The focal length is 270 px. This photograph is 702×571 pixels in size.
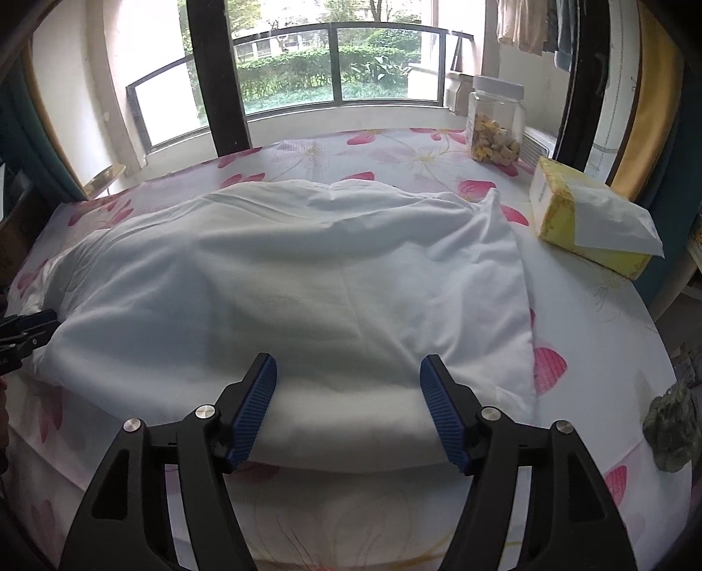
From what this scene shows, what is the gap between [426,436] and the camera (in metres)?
0.09

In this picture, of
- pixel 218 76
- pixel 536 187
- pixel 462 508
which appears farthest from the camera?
pixel 218 76

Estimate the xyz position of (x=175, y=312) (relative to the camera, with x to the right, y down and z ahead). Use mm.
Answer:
(-93, 11, 123)

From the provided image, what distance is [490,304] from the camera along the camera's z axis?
14.3 cm

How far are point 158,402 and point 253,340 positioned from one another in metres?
0.06

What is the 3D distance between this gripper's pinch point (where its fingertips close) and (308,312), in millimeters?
36

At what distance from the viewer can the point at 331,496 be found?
89mm

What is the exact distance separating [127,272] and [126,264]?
1.4cm

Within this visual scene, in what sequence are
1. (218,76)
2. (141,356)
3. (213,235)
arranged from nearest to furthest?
(141,356), (213,235), (218,76)

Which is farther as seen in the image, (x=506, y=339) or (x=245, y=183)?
(x=245, y=183)

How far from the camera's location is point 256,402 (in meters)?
0.09

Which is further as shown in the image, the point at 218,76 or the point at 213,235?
the point at 218,76

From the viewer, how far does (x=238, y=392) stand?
8.4 cm

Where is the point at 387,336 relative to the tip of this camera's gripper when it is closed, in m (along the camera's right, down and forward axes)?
(0.017, -0.015, 0.000)

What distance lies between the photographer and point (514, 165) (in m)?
0.27

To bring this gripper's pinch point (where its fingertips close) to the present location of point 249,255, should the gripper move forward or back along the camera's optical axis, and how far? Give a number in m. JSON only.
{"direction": "forward", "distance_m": 0.024}

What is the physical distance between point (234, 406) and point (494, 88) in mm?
350

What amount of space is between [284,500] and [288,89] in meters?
1.94

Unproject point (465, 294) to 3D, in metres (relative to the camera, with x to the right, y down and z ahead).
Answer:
(0.068, 0.001, 0.149)

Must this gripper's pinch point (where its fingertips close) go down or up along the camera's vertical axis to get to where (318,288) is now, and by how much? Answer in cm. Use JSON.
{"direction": "up", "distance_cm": 3.8}

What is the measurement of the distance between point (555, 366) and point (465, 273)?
8.1cm

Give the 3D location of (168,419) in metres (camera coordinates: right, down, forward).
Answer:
(-0.085, 0.059, 0.096)

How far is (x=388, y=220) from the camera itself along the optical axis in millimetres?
198

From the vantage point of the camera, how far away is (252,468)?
0.321 feet

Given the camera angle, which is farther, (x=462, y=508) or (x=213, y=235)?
(x=213, y=235)

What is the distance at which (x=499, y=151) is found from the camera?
257 millimetres

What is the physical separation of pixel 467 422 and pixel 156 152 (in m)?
2.22
